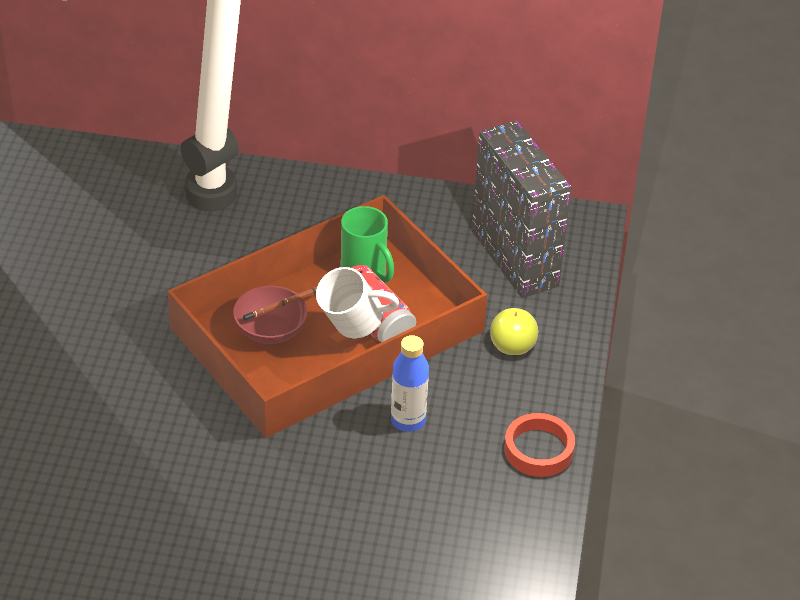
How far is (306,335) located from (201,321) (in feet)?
0.513

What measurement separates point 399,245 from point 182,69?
22.09 inches

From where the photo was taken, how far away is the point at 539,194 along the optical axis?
2.875 meters

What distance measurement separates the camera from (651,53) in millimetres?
3188

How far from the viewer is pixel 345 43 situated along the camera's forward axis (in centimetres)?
327.5

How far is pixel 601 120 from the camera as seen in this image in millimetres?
3297

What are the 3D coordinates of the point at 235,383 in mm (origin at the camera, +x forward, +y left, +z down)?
(2809, 230, 117)

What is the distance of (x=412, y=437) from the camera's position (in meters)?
2.805

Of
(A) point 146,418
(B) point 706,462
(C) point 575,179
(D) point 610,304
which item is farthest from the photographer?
(B) point 706,462

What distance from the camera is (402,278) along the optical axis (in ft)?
9.938

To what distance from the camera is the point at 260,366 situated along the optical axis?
2889 millimetres

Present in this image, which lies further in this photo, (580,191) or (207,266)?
(580,191)

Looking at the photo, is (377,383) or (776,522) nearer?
(377,383)

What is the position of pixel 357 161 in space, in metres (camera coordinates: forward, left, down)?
(3.445, 0.073, -0.237)

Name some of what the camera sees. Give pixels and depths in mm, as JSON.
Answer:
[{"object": "box", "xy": [520, 208], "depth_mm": 2919}, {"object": "pencil", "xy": [279, 304], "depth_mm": 2918}]

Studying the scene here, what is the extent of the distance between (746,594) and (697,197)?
3.334 ft

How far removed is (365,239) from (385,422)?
11.33 inches

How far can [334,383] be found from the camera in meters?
2.814
